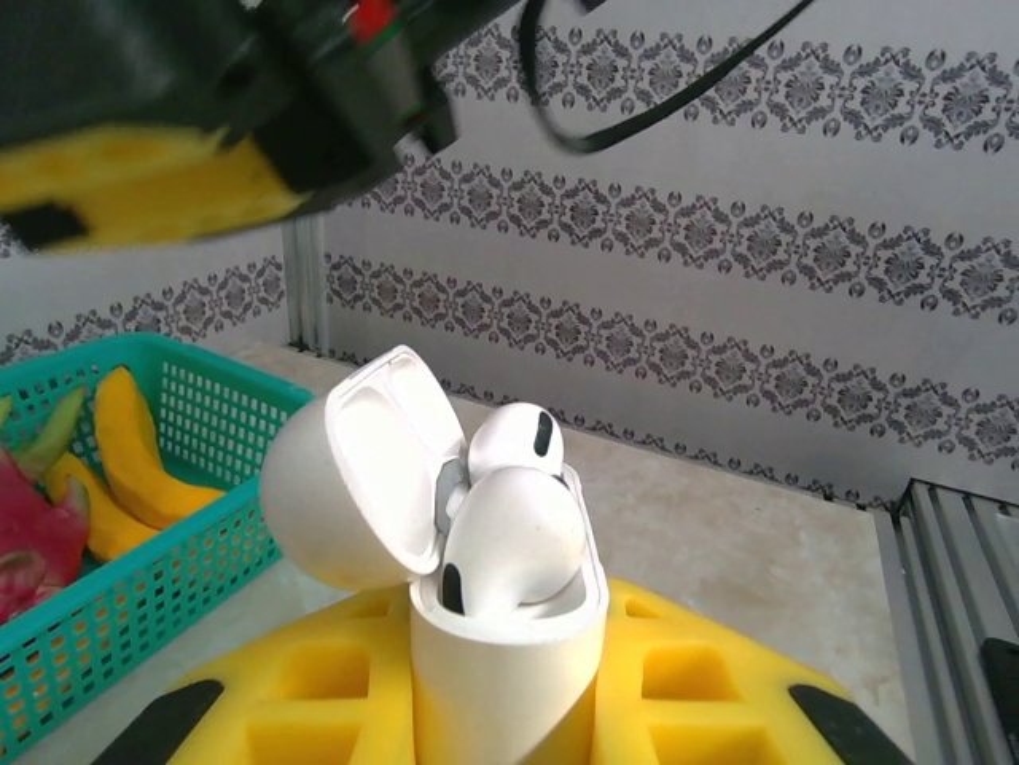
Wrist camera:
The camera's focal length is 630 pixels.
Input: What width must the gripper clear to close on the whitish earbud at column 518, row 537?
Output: 1.4 centimeters
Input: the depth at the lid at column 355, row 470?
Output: 5.7 centimeters
